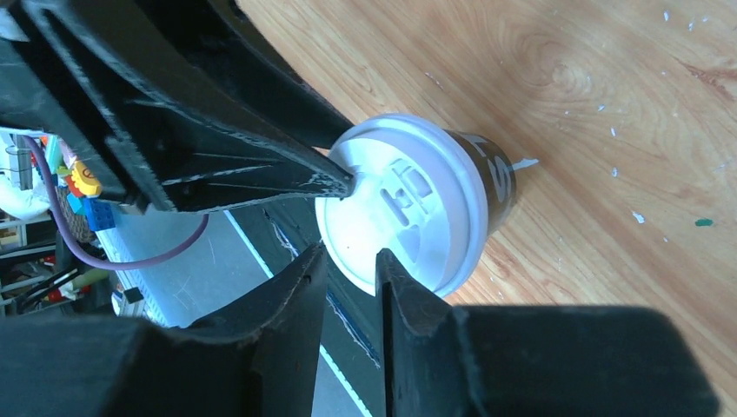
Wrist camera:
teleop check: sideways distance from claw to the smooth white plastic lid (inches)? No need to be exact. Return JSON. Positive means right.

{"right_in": 1}

